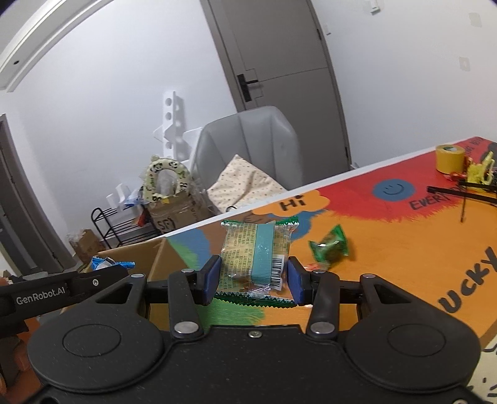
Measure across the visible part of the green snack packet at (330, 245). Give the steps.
True size ~ 5.3 cm
Edges: (312, 254), (346, 238)
Size in pixels = sqrt((346 - 312)**2 + (254 - 238)**2) = 38 px
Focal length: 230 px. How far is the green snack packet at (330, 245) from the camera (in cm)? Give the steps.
Depth = focal length * true size / size in pixels = 230 * 5.3 / 38 = 32.1 cm
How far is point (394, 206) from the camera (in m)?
0.376
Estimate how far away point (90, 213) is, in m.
2.033
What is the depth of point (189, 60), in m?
1.542
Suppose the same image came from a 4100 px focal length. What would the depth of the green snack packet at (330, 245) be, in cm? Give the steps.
Depth = focal length * true size / size in pixels = 4100 * 5.3 / 38 = 571.8 cm
